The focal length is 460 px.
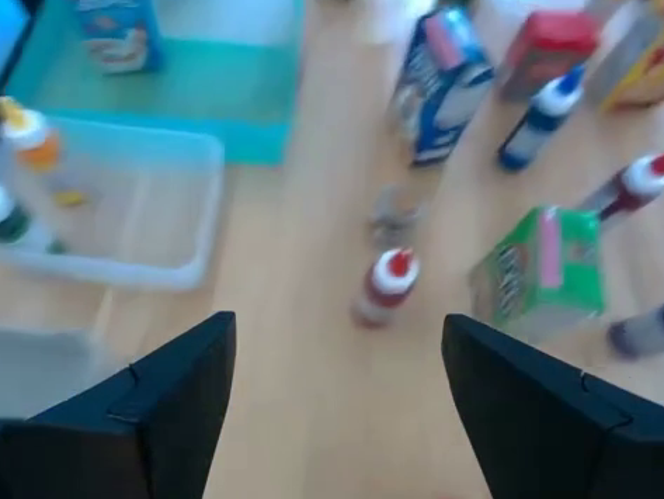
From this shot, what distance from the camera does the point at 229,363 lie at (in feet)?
0.323

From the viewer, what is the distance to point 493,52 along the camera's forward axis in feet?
1.801

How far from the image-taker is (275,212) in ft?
1.408

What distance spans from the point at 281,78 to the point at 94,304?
30.6cm

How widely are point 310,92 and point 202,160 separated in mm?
152

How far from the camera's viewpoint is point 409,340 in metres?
0.393

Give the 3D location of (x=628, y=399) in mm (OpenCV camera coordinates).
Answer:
(43, 22, 68)

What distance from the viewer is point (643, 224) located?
1.541 feet

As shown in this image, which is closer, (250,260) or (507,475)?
(507,475)

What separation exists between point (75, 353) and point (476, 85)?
0.382 m

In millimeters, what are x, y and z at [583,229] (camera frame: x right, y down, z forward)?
(163, -13, 308)

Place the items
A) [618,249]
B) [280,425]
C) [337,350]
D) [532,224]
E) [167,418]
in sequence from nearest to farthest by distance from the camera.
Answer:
[167,418] → [532,224] → [280,425] → [337,350] → [618,249]

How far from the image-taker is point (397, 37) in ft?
1.790

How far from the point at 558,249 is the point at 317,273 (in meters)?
0.192

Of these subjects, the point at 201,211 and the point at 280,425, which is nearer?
the point at 280,425

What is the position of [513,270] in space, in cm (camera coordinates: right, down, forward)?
(13.0, 1.5, 33.9)

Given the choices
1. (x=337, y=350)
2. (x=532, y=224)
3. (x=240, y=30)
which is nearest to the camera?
(x=532, y=224)

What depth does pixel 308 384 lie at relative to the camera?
36.7 centimetres

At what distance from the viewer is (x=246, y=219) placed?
1.387ft

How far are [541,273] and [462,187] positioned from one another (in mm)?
185

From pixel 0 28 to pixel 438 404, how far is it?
6.545ft

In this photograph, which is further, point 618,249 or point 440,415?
point 618,249

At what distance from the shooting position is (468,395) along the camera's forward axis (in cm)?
9.5
